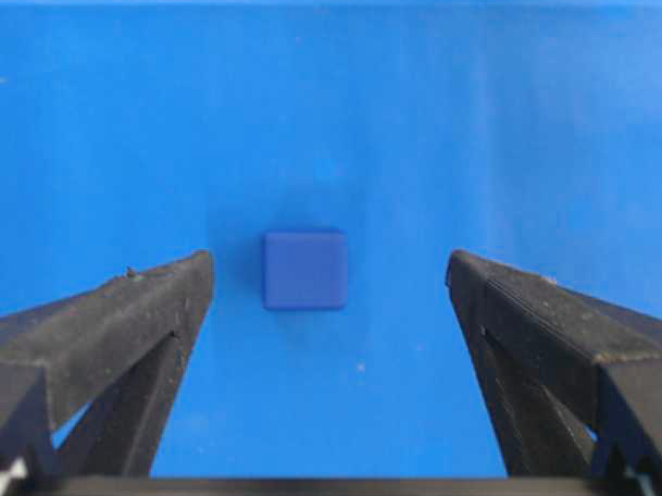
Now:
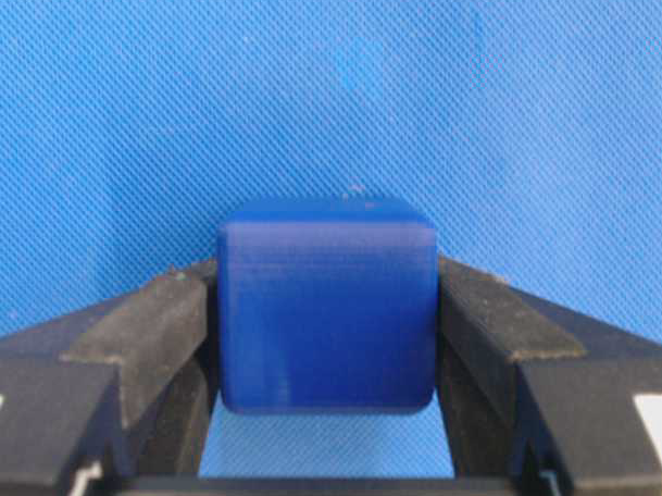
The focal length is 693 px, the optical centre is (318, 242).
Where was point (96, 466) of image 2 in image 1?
on the gripper
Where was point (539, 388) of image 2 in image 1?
on the gripper
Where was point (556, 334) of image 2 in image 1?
on the gripper
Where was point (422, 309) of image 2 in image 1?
moved
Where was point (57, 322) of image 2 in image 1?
on the gripper
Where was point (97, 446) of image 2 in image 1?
on the gripper
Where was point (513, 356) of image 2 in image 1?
on the gripper
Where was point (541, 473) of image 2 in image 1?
on the gripper
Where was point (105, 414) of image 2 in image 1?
on the gripper
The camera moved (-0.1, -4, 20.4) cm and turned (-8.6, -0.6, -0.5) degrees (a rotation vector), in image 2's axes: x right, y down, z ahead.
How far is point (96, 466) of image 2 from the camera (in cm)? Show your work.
Match in image 1: it moves with the camera, so can't triangulate
Depth by eye ≈ 9.0 cm
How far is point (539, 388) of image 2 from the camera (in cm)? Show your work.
Match in image 1: it moves with the camera, so can't triangulate
Depth by eye ≈ 9.1 cm
